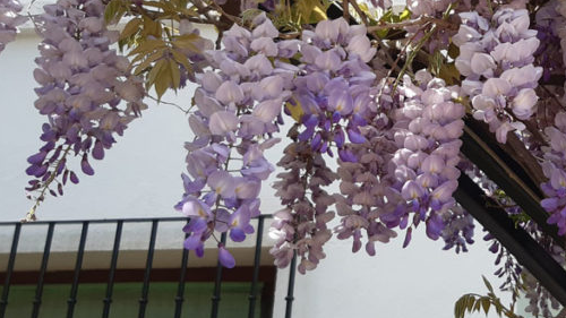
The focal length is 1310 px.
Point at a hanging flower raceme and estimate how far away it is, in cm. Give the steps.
Pixel: (236, 134)
Opposite edges: (200, 254), (260, 15)
Apparent size = sqrt((260 - 200)^2 + (254 - 15)^2) = 246 px
Real size: about 25.6 cm
Depth = focal length * real size / apparent size = 1310 * 25.6 / 246 = 136.3 cm
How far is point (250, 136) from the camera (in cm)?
136.4
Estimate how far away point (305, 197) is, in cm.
161.0
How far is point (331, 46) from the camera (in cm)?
142.4
